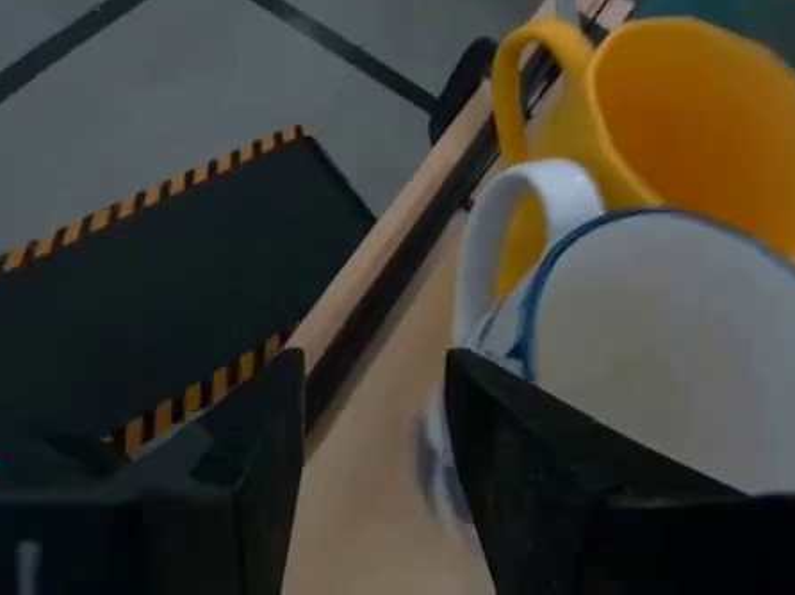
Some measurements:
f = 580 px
Would the orange-yellow mug be in the half of this photo touching the neighbouring image if the neighbour went on the left?
no

A crop window is centered on the handle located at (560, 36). To re-center it on the orange-yellow mug, which way should it slide, right or left?
right

Would rotating the camera to the left push the handle further from the centre of view?
yes

